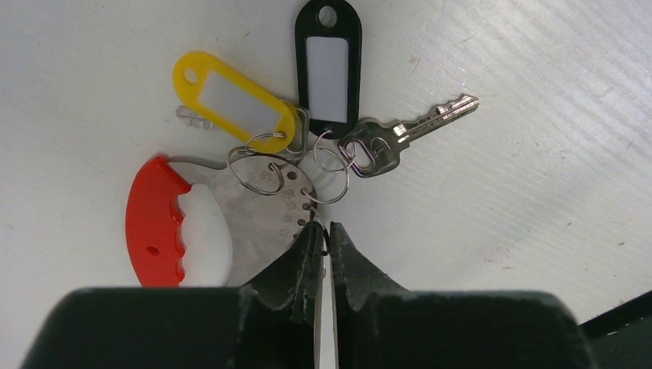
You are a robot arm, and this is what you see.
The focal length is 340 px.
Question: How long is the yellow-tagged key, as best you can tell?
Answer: 0.048 m

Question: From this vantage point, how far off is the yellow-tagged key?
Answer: 0.122 m

